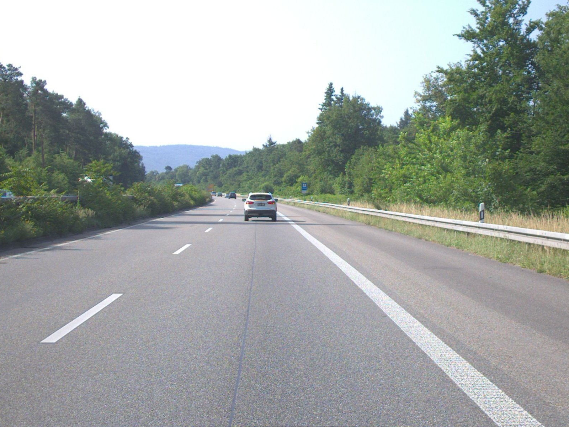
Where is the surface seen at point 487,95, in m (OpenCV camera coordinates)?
(12.91, -7.47, 77.67)

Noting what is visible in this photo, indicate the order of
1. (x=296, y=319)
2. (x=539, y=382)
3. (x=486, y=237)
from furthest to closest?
(x=486, y=237), (x=296, y=319), (x=539, y=382)

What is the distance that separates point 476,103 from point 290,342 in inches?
2639

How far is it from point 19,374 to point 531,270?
1642 cm

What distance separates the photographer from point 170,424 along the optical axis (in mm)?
8187

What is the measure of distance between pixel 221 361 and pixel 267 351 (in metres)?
0.79

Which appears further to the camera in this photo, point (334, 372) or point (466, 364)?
point (466, 364)

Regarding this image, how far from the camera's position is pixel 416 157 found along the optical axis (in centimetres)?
7372

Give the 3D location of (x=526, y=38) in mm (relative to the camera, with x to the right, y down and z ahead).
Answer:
(15352, -11005, 77406)

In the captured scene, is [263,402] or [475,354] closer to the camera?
[263,402]

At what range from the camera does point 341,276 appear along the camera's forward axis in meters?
22.9

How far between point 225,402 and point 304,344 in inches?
136

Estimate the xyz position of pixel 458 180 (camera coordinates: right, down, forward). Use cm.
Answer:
(853, -162, 5956)

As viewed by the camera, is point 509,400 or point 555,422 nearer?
point 555,422

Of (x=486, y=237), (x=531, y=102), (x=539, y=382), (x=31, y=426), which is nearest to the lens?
(x=31, y=426)

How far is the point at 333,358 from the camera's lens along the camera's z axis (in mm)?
11454

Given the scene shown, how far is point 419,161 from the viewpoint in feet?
237

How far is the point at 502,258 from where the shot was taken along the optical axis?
28.9 m

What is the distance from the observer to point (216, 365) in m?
10.9

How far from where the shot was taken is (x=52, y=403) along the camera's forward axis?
8.91 m

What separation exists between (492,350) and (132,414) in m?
4.89

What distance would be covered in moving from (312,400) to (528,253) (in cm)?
1895

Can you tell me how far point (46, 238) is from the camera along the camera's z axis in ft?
119
